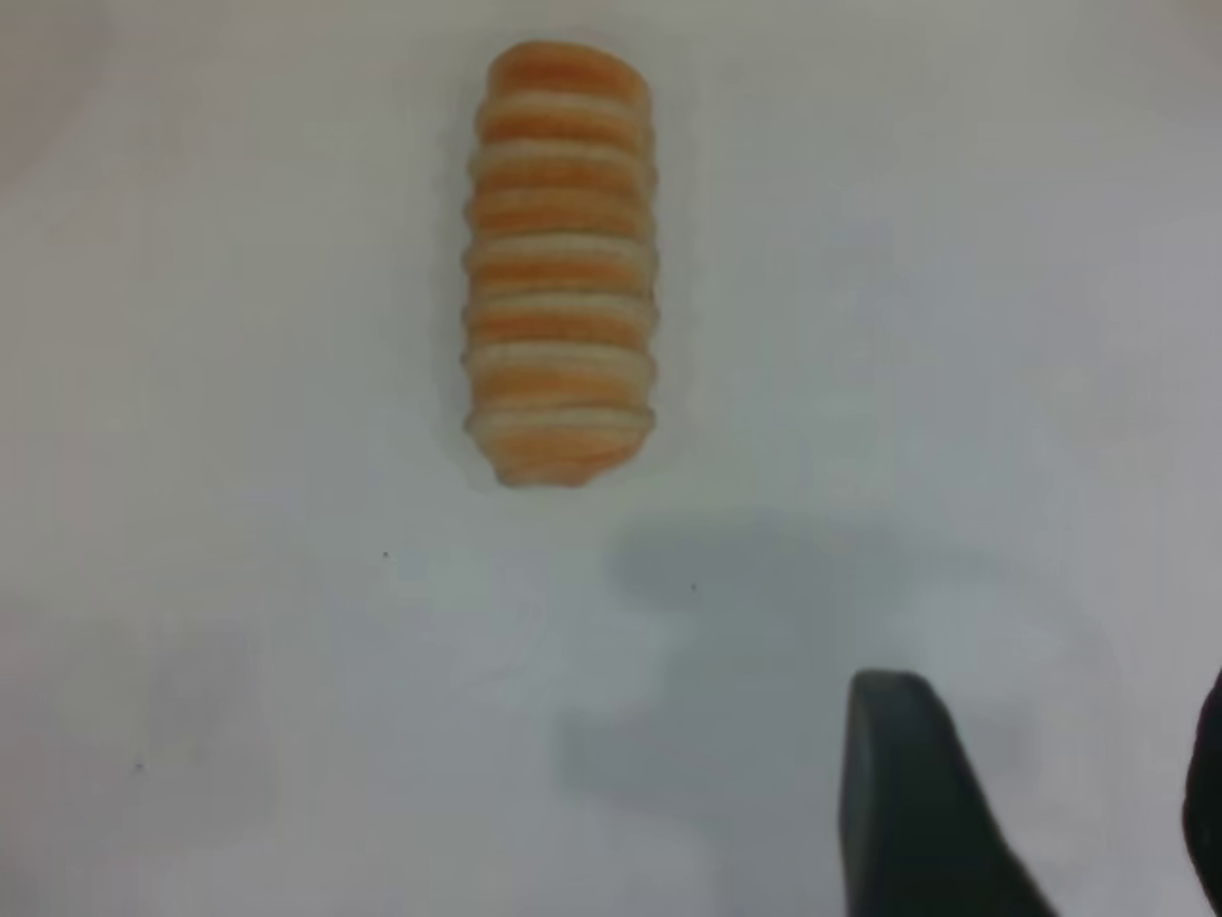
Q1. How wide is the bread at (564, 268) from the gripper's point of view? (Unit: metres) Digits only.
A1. 0.063

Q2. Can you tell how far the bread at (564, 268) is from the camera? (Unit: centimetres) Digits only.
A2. 36.7

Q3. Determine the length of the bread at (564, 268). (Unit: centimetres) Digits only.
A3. 14.6

